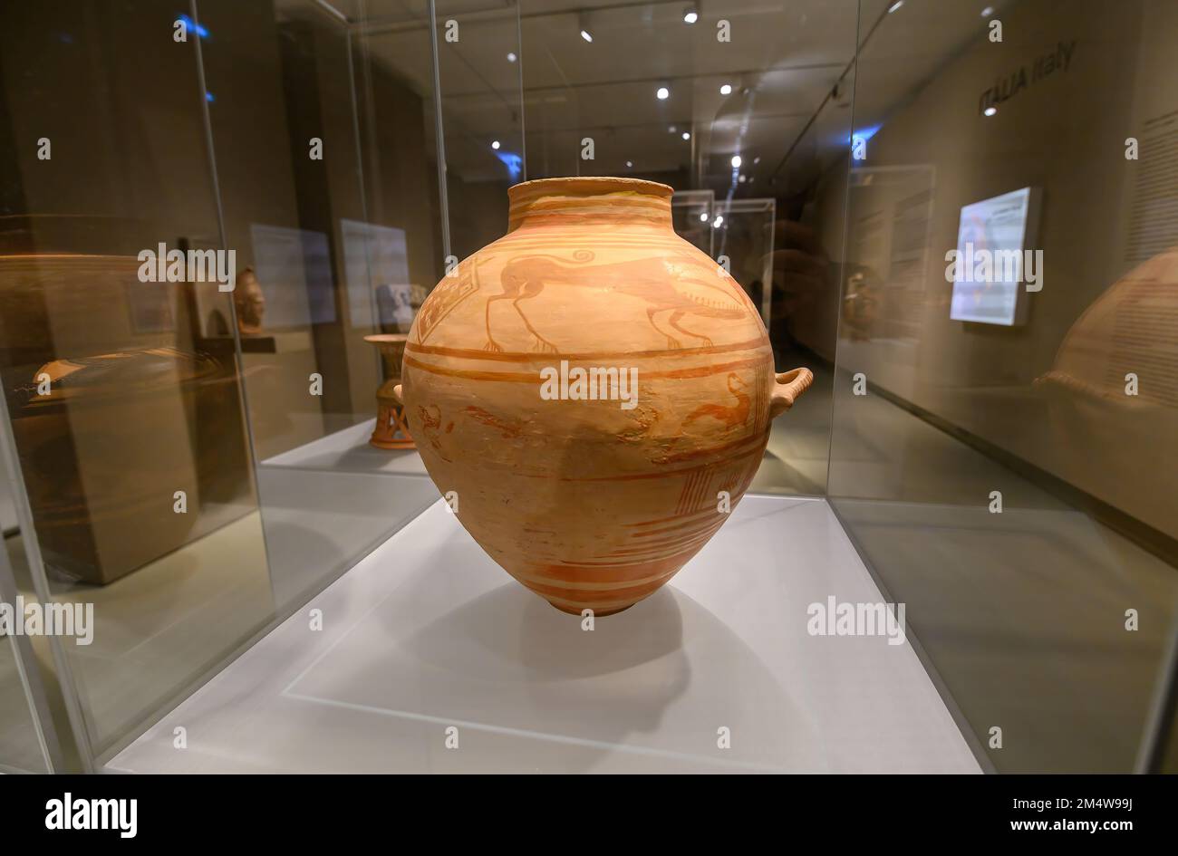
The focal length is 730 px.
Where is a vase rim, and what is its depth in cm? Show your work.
Pixel: (590, 187)
Opposite edges: (507, 188), (672, 187)
Apparent span = sqrt((672 - 507)**2 + (188 - 187)**2) = 165 px
Real span ~ 19.0 cm
Distance = focal length * real span / apparent span = 730 * 19.0 / 165 = 84.1 cm
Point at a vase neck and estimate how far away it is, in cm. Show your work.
Pixel: (589, 203)
Opposite edges: (510, 203), (670, 201)
Apparent span = sqrt((670 - 510)**2 + (203 - 201)**2) = 160 px
Real span ~ 18.5 cm
Distance = focal length * real span / apparent span = 730 * 18.5 / 160 = 84.4 cm
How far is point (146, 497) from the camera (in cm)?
95.1
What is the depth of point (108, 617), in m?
0.877
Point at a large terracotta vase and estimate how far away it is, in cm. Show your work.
Pixel: (572, 439)
Opposite edges: (582, 177), (603, 612)
Apparent span = sqrt((603 - 582)**2 + (612 - 177)**2) = 436 px
Real span ~ 46.9 cm
Distance = focal length * real span / apparent span = 730 * 46.9 / 436 = 78.5 cm
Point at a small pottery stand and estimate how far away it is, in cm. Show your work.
Pixel: (384, 397)
Opposite edges: (389, 333), (391, 447)
Apparent span = sqrt((391 - 389)**2 + (447 - 333)**2) = 114 px
Real span ~ 26.7 cm
Distance = focal length * real span / apparent span = 730 * 26.7 / 114 = 171.0 cm
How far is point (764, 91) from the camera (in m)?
1.377
